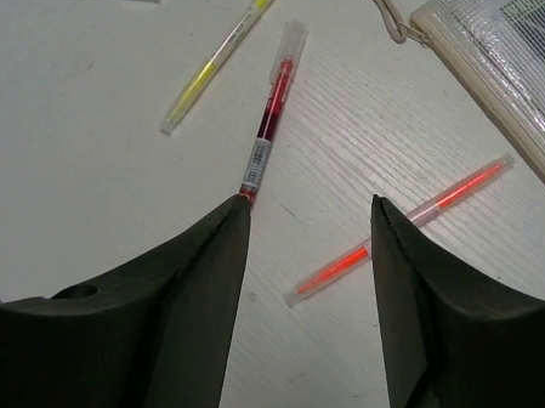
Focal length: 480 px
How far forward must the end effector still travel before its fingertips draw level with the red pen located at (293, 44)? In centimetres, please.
16.6
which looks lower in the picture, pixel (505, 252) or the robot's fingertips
pixel (505, 252)
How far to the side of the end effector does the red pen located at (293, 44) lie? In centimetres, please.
left 1.8
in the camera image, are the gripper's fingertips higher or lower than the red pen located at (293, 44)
lower
